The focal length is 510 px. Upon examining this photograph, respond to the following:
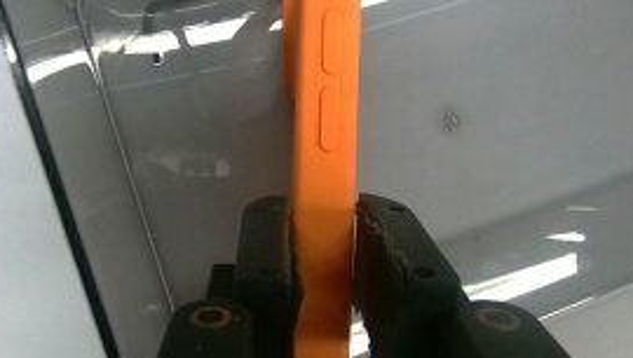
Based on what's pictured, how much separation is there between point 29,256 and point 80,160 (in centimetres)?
3.4

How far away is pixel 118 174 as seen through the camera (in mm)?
159

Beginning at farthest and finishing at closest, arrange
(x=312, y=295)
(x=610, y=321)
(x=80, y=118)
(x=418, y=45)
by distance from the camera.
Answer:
(x=610, y=321) → (x=418, y=45) → (x=80, y=118) → (x=312, y=295)

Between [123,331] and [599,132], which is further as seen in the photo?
[599,132]

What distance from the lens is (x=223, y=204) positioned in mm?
168

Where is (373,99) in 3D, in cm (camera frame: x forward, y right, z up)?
(18.2, 2.0, 2.8)

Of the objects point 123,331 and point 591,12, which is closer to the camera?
point 123,331

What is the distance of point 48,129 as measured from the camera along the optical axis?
154 millimetres

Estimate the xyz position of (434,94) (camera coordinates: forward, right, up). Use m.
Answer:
(0.188, 0.042, 0.030)

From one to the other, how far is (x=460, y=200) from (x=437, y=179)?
1.2 centimetres

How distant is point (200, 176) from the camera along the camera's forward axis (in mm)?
166

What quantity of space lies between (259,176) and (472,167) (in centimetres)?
7.9

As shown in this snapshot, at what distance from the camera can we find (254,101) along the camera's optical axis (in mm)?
171

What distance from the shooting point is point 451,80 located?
0.624ft

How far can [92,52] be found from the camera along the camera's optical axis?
0.518ft

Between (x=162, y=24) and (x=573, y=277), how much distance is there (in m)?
0.18

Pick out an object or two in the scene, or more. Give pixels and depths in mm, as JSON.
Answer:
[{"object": "orange phone case", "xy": [320, 160], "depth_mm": 89}]

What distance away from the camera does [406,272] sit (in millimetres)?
76
